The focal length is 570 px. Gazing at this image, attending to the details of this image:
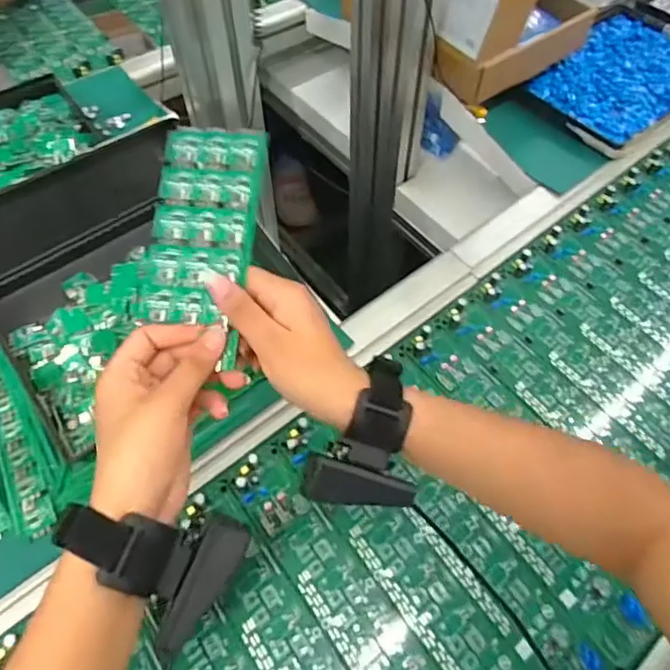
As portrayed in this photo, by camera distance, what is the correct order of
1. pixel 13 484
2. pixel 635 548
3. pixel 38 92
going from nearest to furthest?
pixel 635 548 < pixel 13 484 < pixel 38 92

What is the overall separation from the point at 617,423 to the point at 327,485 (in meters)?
0.28

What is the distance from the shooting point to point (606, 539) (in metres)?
0.34

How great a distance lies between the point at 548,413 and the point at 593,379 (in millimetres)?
55

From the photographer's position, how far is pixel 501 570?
452 millimetres

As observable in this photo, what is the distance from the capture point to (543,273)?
574 mm

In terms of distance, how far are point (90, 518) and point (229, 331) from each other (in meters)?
0.12

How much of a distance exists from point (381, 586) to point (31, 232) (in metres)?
0.48

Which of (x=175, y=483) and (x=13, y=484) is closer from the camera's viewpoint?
(x=175, y=483)

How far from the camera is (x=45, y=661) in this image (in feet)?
0.97

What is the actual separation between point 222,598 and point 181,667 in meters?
0.04

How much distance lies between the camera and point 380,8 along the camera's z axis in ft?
2.07

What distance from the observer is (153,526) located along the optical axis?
12.78 inches

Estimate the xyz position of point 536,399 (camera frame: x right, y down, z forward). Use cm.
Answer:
(18.0, 5.5, 51.6)

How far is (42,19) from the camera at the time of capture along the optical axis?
817mm

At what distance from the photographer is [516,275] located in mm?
572

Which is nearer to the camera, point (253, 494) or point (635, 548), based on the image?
point (635, 548)

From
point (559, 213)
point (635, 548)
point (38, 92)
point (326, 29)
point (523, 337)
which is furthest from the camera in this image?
point (326, 29)

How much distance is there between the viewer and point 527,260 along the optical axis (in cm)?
57.9

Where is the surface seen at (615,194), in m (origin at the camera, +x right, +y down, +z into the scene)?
(0.323, -0.163, 0.627)

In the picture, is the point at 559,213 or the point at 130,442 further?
the point at 559,213

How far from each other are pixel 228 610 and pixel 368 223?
0.66 metres

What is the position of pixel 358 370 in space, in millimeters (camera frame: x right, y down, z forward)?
(15, 20, 362)
